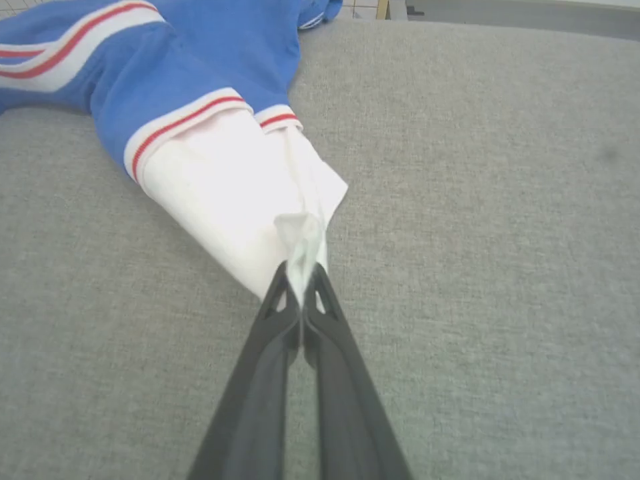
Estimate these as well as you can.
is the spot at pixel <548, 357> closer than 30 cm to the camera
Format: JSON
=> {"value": true}
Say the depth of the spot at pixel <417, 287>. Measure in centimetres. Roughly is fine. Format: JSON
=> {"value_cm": 14}
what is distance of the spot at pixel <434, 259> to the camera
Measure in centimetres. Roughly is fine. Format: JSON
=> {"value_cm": 15}
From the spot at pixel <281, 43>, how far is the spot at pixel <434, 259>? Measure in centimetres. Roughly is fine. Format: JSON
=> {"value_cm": 16}
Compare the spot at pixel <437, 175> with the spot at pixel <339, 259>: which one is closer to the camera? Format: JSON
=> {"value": "spot at pixel <339, 259>"}
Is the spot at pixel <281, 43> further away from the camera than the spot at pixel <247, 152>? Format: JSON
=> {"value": true}
